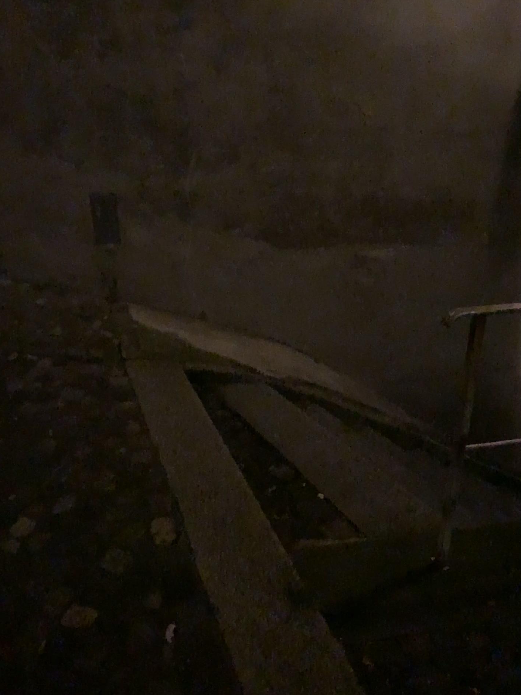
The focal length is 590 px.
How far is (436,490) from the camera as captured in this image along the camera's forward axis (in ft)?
8.81

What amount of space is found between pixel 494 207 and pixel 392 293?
76 cm

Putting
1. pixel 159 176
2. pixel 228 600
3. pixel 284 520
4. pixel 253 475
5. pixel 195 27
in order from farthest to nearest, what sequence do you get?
pixel 159 176
pixel 195 27
pixel 253 475
pixel 284 520
pixel 228 600

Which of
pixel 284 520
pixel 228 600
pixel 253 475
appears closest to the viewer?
pixel 228 600

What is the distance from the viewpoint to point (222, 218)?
352 centimetres

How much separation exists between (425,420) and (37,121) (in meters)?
3.01

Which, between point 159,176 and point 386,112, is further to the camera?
point 159,176

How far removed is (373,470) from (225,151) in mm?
1956

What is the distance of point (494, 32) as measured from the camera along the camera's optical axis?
300 centimetres

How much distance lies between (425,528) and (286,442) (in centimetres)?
78

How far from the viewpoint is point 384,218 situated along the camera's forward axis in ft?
11.3

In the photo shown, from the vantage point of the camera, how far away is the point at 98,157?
135 inches

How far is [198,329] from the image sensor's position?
3.76m

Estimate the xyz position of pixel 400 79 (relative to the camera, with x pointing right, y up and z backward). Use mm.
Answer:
(747, 1428, -3123)

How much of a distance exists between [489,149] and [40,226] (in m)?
2.65

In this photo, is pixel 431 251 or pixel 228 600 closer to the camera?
pixel 228 600

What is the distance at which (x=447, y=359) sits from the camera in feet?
12.5

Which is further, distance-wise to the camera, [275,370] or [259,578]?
[275,370]

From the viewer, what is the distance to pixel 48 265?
363 centimetres

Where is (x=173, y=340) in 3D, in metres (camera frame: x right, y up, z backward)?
(-0.53, 0.04, -3.59)

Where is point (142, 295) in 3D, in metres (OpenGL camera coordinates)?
(-0.75, 0.33, -3.74)

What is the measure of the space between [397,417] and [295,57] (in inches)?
85.8

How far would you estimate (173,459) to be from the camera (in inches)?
90.0
